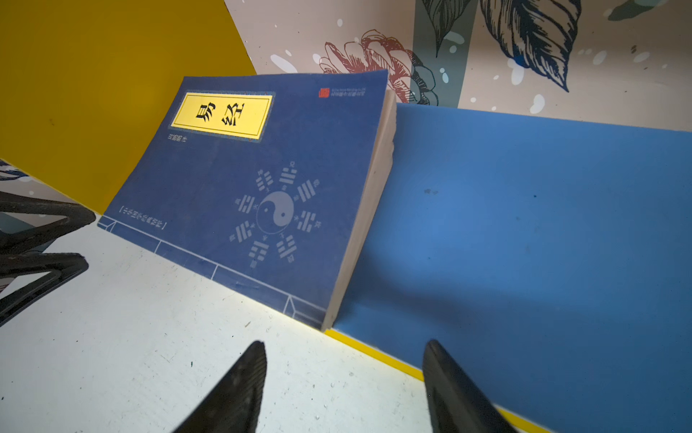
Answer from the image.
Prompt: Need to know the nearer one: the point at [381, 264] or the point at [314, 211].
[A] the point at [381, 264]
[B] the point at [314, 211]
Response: [B] the point at [314, 211]

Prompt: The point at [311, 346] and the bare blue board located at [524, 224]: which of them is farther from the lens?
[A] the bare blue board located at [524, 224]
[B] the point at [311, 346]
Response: [B] the point at [311, 346]

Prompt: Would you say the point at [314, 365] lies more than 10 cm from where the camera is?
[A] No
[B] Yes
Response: [B] Yes

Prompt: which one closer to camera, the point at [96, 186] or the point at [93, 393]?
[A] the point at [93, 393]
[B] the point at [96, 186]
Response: [B] the point at [96, 186]

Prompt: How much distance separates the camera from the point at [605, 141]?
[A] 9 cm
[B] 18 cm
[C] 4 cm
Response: [B] 18 cm

